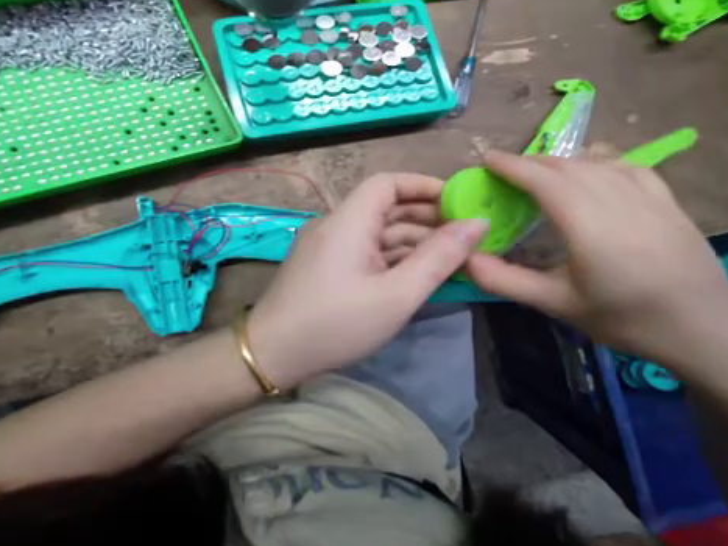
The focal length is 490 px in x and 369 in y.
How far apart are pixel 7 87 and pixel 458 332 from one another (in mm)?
435

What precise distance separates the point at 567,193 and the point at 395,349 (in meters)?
0.279

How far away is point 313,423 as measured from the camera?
1.216ft

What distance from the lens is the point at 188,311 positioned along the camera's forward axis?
28.9 cm

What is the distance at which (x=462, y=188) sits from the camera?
0.235 metres

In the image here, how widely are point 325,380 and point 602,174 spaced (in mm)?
284

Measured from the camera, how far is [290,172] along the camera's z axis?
0.298 meters

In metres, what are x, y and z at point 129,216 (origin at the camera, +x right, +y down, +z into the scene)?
(-0.142, -0.045, 0.289)

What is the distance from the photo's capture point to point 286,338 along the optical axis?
0.205 metres

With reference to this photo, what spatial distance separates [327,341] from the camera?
0.204 m

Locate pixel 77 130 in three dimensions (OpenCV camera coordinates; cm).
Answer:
(-16.9, -10.9, 26.6)

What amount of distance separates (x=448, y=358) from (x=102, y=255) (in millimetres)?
320

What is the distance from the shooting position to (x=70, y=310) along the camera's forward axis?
0.298 m

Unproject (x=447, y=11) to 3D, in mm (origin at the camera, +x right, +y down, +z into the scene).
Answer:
(58, -232, 297)

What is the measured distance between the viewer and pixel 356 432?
0.383 metres

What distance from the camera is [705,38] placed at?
1.108 ft
